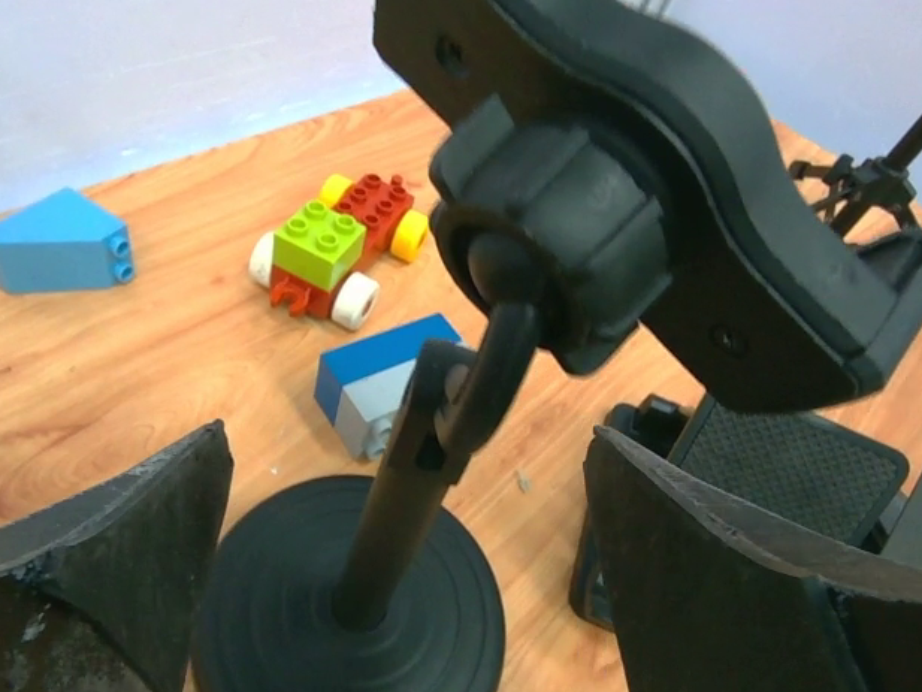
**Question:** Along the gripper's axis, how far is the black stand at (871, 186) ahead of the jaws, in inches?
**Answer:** 10.6 in

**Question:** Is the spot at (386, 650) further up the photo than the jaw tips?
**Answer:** No

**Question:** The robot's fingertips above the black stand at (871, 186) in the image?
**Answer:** No

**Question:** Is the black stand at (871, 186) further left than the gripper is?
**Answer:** No

